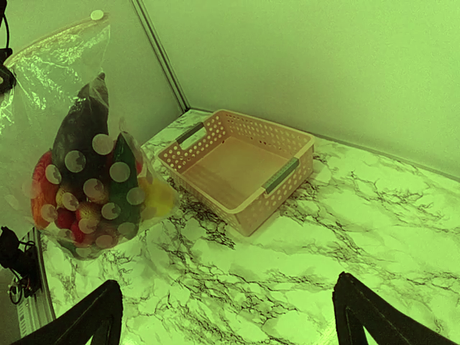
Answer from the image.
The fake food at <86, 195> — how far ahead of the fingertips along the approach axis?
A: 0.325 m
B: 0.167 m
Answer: B: 0.167 m
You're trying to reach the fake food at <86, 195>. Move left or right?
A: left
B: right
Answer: A: left
